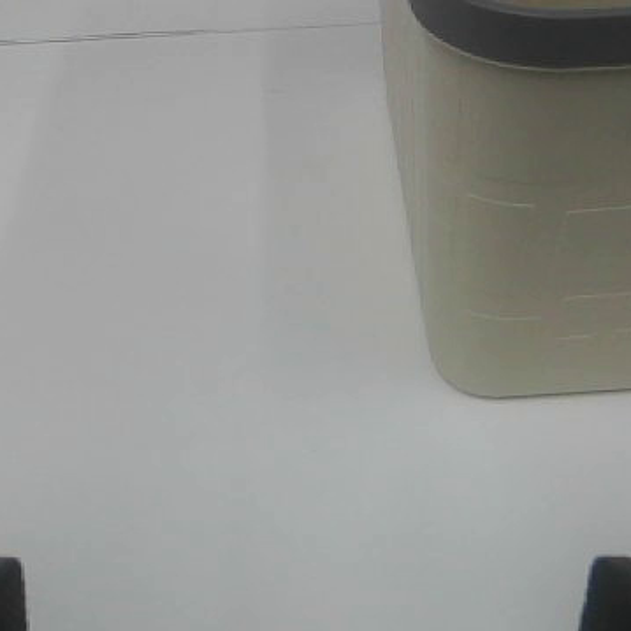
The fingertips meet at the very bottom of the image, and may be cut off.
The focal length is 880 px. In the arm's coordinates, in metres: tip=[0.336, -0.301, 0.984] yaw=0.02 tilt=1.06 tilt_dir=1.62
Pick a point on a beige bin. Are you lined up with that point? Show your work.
Beige bin: at (628, 211)
Where the gripper would land, going straight down: below the image
Offset right in the image ≈ 0.120 m
Offset up in the image ≈ 0.207 m
Image right, in the arm's axes = (cos(yaw), sin(yaw)) = (cos(0.02), sin(0.02)) = (1.000, 0.020)
Image up, in the arm's axes = (-sin(yaw), cos(yaw)) = (-0.020, 1.000)
Move = offset right × image right + offset up × image up = 0.120 × (1.000, 0.020) + 0.207 × (-0.020, 1.000) = (0.116, 0.209) m
Target = tip + move = (0.336, -0.301) + (0.116, 0.209) = (0.452, -0.092) m
Length of the move = √(0.116² + 0.209²) = 0.239 m
Lined up (within 0.02 m)? 0.239 ≥ 0.02, so no
